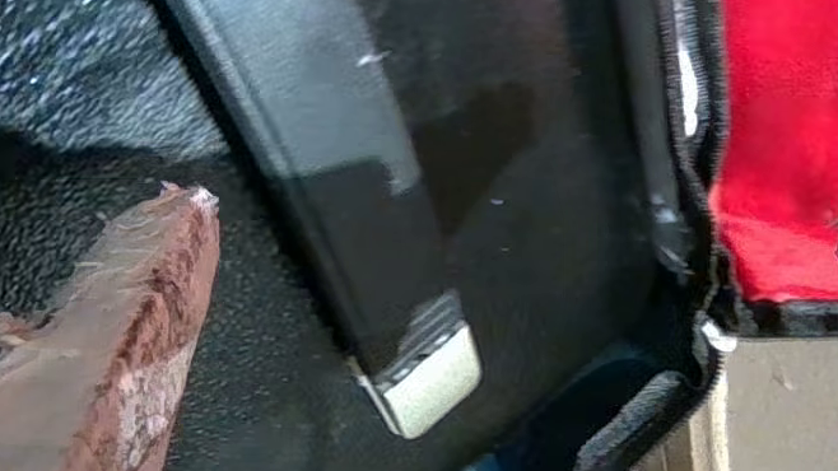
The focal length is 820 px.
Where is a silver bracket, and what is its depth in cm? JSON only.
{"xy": [413, 379], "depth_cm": 22.2}
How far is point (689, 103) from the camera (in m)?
0.215
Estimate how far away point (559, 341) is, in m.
0.248
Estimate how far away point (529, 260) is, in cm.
22.6
